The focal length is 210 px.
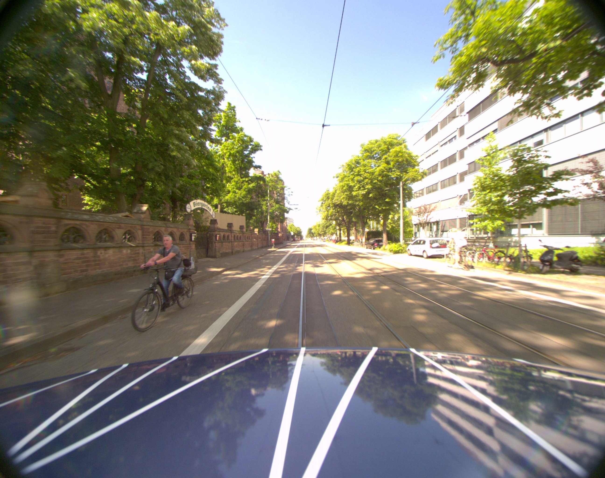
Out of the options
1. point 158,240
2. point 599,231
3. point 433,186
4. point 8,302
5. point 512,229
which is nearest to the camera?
point 8,302

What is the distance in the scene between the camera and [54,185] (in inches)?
419

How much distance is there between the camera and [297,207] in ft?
149

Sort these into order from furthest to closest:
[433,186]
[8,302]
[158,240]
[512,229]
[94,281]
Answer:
[433,186], [512,229], [158,240], [94,281], [8,302]

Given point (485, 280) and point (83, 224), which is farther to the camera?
point (485, 280)

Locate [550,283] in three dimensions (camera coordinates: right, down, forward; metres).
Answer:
(8.63, 1.46, 7.42)

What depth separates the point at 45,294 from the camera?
5295 mm

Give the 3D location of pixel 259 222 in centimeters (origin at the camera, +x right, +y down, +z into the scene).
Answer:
(-901, -389, 4300)

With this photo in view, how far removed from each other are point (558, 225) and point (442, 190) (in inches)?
695

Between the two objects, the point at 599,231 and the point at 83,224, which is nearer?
the point at 83,224

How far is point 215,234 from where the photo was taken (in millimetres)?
15736

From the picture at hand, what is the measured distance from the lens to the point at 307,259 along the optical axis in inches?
636

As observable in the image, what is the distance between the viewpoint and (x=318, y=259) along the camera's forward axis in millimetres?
15664

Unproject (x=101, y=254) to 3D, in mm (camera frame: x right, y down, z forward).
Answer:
(-6606, 447, 6956)

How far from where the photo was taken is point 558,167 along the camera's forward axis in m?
16.4

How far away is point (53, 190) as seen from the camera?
1059 cm

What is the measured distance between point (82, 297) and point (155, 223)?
4.48 metres

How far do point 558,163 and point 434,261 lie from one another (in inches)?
526

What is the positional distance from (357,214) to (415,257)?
2187 cm

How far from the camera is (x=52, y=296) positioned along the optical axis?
17.9 ft

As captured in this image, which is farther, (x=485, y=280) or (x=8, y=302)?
(x=485, y=280)

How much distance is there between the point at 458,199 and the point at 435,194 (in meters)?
5.45

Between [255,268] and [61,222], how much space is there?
7.67 meters
